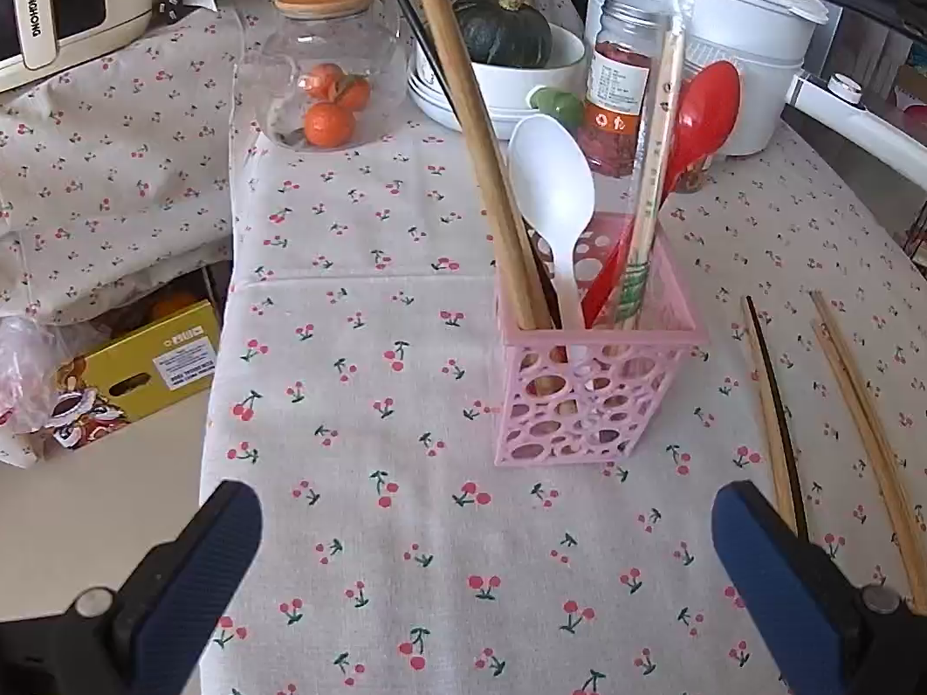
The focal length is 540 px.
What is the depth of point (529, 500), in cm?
24.2
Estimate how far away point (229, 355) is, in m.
0.28
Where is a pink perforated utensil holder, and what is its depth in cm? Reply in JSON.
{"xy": [583, 394], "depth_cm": 21.1}
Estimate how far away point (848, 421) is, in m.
0.28
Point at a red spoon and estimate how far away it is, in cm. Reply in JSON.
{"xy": [709, 106], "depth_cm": 19.5}
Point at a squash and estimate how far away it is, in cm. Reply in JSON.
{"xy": [500, 27], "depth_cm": 38.3}
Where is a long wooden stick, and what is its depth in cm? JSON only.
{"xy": [462, 79], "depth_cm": 18.9}
